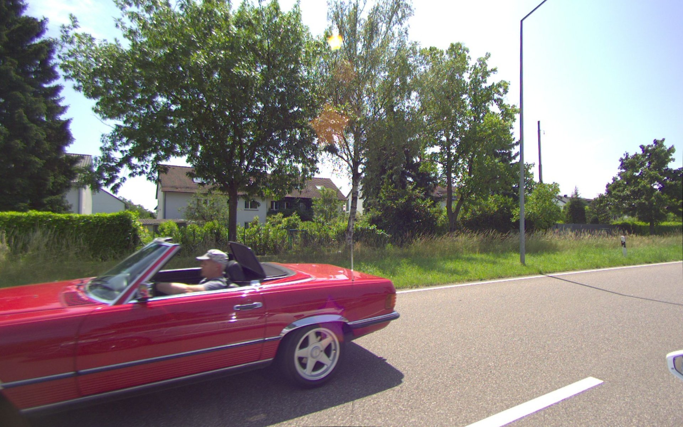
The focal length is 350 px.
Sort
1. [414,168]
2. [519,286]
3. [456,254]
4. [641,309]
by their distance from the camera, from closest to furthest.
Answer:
[641,309] < [519,286] < [456,254] < [414,168]

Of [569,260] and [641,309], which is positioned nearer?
[641,309]

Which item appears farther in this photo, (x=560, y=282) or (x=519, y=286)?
(x=560, y=282)

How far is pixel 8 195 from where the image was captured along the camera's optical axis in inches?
689

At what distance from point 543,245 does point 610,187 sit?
2709cm

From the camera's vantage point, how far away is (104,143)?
11.8 metres

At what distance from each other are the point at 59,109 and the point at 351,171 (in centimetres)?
1838

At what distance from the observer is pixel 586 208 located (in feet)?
154

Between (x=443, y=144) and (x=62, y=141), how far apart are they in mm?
23066

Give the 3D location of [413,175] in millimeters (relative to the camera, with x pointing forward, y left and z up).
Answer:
(26155, -5190, 2942)

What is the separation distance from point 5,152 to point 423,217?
23.1 meters

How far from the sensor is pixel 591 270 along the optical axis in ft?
36.1

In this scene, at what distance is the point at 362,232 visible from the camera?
2116 centimetres

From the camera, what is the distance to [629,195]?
34.5 metres

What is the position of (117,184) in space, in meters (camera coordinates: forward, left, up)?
(11.55, 7.48, 1.01)

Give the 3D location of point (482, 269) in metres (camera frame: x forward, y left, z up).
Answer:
(9.90, -3.91, -1.46)

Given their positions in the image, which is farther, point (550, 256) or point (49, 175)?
point (49, 175)

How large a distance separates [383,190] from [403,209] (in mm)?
2002

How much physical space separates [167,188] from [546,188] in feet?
126

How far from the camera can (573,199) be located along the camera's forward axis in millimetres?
41215

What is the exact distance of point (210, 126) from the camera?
11.8 meters

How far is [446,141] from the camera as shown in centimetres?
2098

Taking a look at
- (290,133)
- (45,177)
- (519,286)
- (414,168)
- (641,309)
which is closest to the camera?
(641,309)
